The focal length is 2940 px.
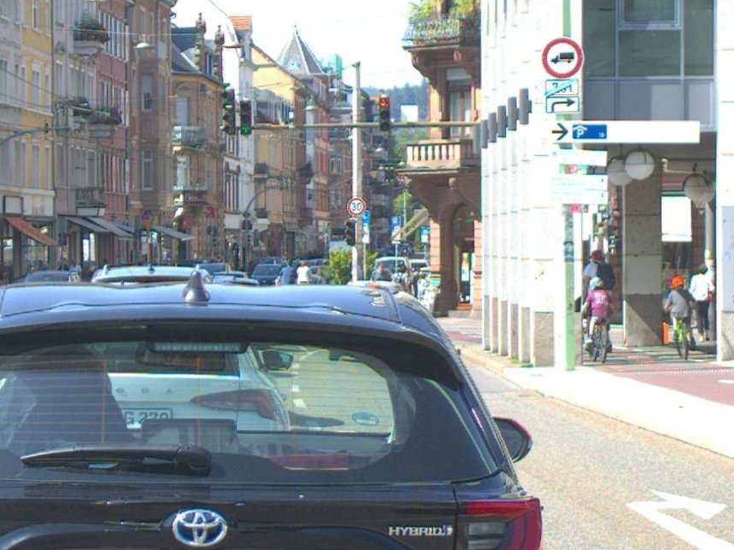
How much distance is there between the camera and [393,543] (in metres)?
5.96

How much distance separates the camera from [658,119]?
4146cm

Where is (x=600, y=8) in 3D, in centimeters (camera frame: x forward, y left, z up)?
(4513, -356, 404)

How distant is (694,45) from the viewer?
4549 cm

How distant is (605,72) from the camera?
135ft

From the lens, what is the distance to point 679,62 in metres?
41.3

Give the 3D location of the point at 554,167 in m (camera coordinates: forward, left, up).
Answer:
(48.00, -3.04, 1.73)

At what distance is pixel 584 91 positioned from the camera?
136ft

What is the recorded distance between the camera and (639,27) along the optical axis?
4545cm

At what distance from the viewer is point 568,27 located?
148 ft

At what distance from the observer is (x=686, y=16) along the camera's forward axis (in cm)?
4551

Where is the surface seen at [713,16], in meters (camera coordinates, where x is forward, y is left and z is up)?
(45.49, -5.31, 3.93)
